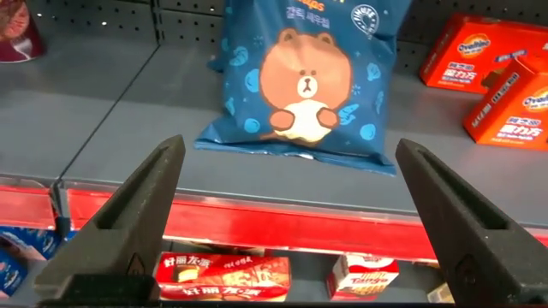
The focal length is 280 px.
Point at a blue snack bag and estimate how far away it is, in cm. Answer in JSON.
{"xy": [306, 58], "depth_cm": 24.9}
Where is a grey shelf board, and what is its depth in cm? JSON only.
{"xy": [169, 105], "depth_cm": 34.2}
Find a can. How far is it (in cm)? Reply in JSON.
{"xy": [21, 46], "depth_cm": 36.1}
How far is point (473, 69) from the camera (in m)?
0.443
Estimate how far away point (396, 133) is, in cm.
36.5
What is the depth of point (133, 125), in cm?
31.0
